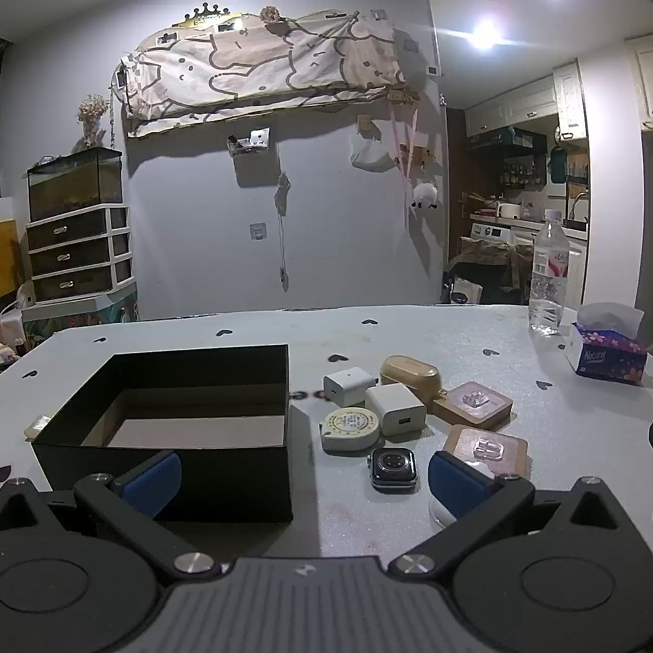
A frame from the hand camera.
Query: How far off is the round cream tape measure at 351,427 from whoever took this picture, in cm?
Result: 33.3
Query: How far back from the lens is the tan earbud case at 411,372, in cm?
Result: 38.5
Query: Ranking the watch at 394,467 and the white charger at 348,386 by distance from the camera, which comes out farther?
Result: white charger
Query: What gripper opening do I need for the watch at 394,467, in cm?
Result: 3.7
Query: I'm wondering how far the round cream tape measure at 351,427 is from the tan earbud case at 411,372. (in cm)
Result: 10.0
